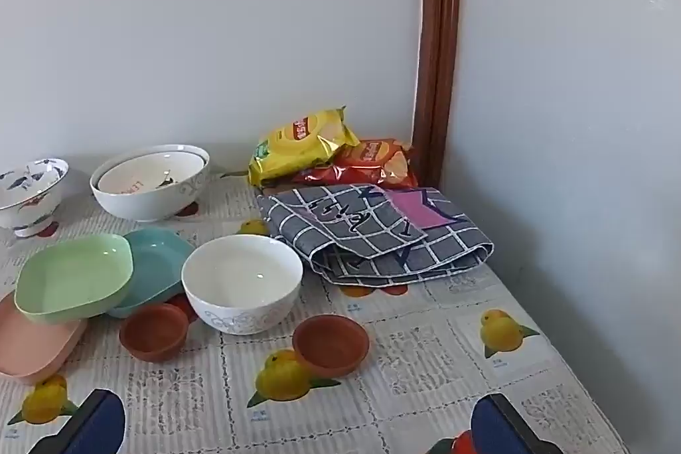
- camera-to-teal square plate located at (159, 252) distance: 52.2 cm
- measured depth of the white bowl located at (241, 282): 45.6 cm
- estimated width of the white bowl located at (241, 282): 11.9 cm
